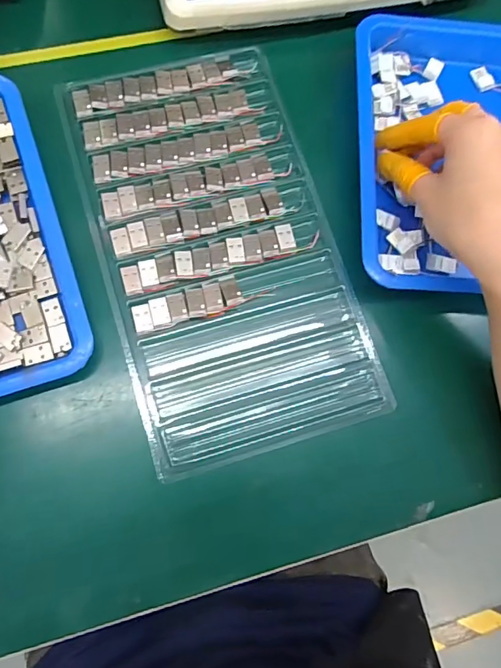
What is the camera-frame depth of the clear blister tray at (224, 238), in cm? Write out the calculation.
Edges: (159, 65), (279, 446)
Actual size across the view ≈ 27.9 cm
Apparent size = √((279 - 159)² + (446 - 65)²) = 399 px
Focal length ≈ 460 px
Distance = focal length × actual size / apparent size = 460 × 27.9 / 399 = 32.2 cm
